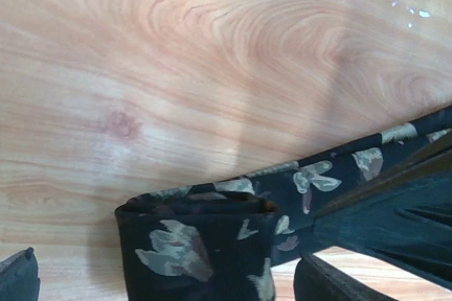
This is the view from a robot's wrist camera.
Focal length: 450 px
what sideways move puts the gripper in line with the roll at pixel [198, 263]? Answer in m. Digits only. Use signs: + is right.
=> 0.012
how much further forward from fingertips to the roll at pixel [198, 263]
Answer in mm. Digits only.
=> 13
